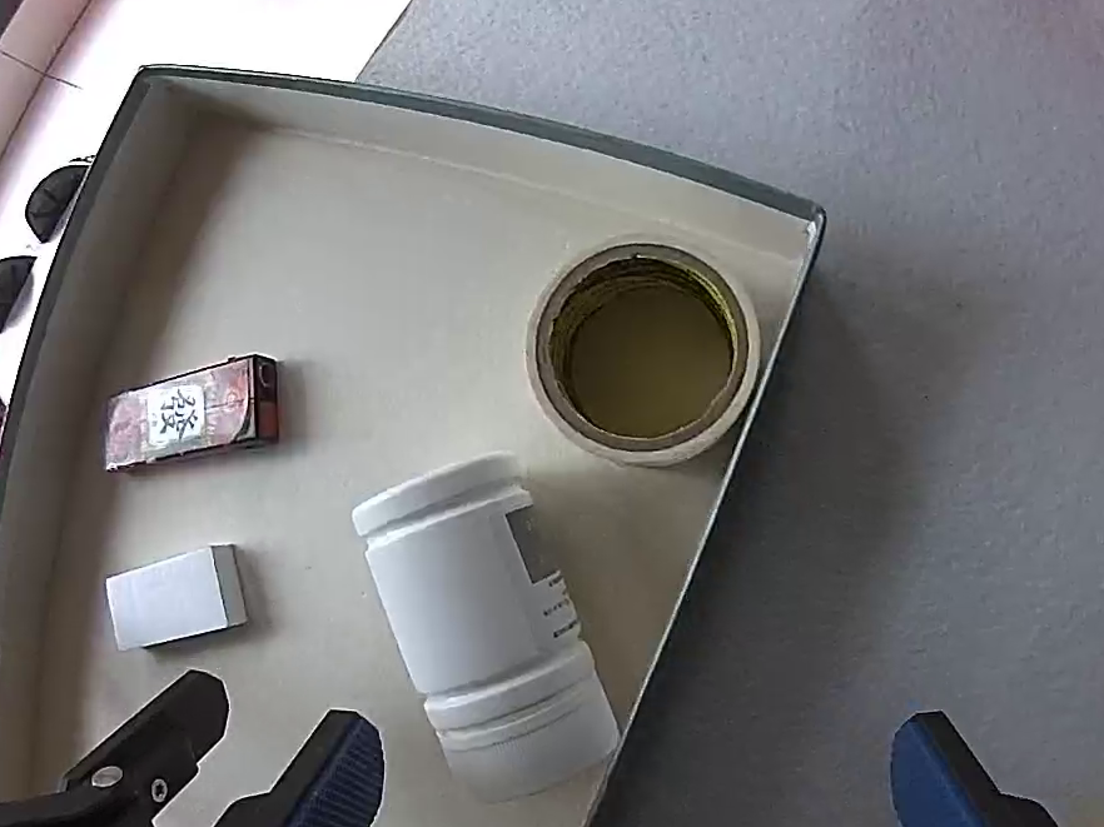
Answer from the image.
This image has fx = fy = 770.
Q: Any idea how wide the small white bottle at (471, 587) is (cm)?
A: 3.7 cm.
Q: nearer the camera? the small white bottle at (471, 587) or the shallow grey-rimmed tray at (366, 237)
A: The small white bottle.
